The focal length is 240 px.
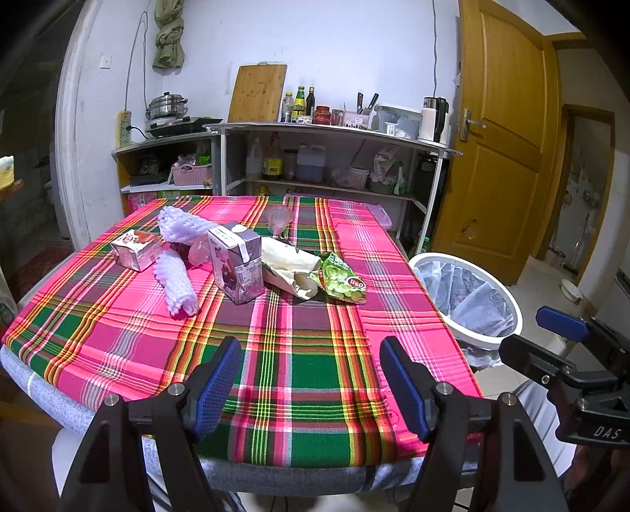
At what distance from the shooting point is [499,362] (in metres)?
0.288

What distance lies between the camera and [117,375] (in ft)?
0.472

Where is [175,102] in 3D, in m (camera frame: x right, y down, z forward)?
(-0.874, -1.103, 1.063)

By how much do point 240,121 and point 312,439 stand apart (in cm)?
152.7

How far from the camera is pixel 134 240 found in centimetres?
28.3

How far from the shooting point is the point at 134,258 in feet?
0.866

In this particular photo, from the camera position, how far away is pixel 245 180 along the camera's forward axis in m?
1.283

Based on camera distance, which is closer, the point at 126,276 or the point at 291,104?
the point at 126,276

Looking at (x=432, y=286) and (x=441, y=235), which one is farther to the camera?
(x=441, y=235)

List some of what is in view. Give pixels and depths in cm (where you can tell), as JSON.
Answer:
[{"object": "crumpled paper wrapper", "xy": [291, 268], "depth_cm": 25.3}, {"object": "pink carton", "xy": [136, 249], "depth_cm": 26.8}, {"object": "clear plastic cup", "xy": [280, 221]}, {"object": "green snack bag", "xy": [341, 278], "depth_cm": 25.7}, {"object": "pink plaid tablecloth", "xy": [299, 355], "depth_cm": 19.8}, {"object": "purple drink carton", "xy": [236, 268], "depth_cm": 21.8}]

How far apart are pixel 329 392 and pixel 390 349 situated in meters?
0.088

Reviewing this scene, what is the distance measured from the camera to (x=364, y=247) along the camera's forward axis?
15.02 inches

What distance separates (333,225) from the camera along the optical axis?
446 millimetres

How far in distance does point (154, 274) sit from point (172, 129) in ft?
3.580

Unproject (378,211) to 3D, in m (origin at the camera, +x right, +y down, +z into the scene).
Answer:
(0.342, -0.332, 1.189)

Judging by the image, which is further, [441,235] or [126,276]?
[441,235]

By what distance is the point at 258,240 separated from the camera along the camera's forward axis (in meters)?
0.224

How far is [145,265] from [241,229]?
17.3cm
